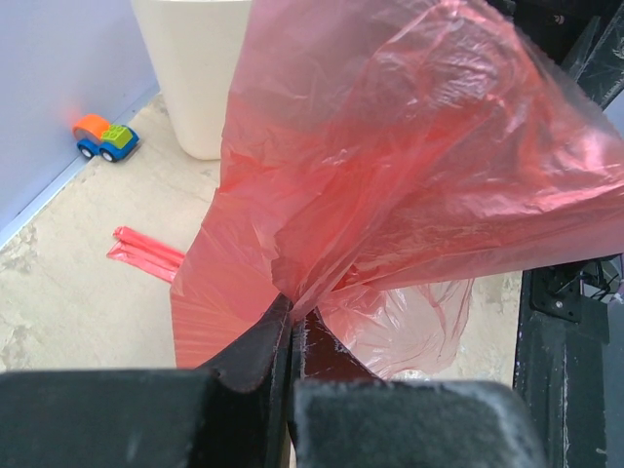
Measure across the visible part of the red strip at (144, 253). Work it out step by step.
Real span ≈ 4.4 cm
Opposite edges: (139, 268), (151, 238)
Apparent span = √((151 - 139)² + (268 - 238)²) = 32 px
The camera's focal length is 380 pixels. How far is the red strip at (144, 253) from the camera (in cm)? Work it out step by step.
Depth = focal length · real span / apparent span = 380 · 4.4 / 32 = 52.3 cm
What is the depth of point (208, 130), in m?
0.571
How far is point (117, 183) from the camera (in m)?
0.591
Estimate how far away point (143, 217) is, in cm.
56.3
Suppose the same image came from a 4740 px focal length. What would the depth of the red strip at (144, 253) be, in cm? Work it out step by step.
Depth = focal length · real span / apparent span = 4740 · 4.4 / 32 = 651.8 cm
